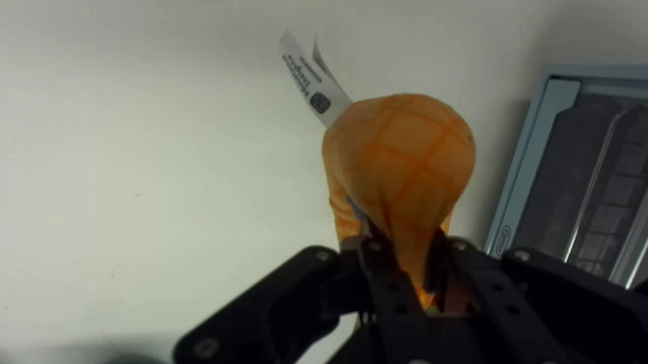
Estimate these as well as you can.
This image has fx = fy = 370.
Compute the depth of point <72, 256> in camera coordinates. (Unit: inches) Roughly is fine. Answer in a sentence.
Answer:
The distance from the camera to point <72, 256> comes out to 12 inches.
distance camera the pineapple at <404, 146>
(Unit: inches) Roughly is fine. Answer in a sentence.
Answer:
The distance between the lens and the pineapple at <404, 146> is 5 inches.
So how far away from us is point <38, 240> in this picture (inches)? Roughly is fine. Answer in a sentence.
Answer:
The estimated depth of point <38, 240> from the camera is 12 inches.
Estimate the camera's range to point <19, 151>. (Unit: inches) Roughly is fine. Answer in a sentence.
Answer:
From where the picture was taken, point <19, 151> is about 11 inches away.
